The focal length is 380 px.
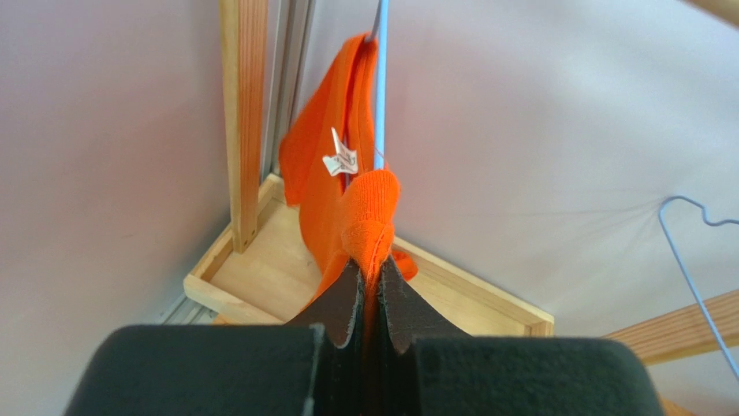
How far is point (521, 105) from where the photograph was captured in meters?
0.43

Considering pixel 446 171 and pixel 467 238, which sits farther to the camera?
pixel 467 238

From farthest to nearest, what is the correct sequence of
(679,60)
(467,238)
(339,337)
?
(467,238) → (679,60) → (339,337)

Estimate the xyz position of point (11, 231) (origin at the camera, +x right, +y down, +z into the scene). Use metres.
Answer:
(-0.259, 0.014, 0.264)

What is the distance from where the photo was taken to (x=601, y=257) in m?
0.54

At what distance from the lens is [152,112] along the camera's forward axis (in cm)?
33.3

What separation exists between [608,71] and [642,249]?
10.29 inches

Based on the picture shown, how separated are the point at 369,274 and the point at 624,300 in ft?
2.01

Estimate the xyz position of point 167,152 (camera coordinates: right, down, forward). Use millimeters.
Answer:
(-212, -61, 382)

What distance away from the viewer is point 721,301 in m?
0.36

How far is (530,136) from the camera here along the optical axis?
0.46 m

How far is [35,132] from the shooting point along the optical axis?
0.797 feet

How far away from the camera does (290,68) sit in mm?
507

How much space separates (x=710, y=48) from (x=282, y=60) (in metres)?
0.46

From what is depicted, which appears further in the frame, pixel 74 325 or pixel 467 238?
pixel 467 238

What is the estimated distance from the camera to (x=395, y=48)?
1.472 ft

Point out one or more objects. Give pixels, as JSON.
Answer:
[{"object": "t-shirt", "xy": [334, 173]}, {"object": "thin blue wire hanger", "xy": [380, 78]}]

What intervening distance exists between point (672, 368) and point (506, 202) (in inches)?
17.35
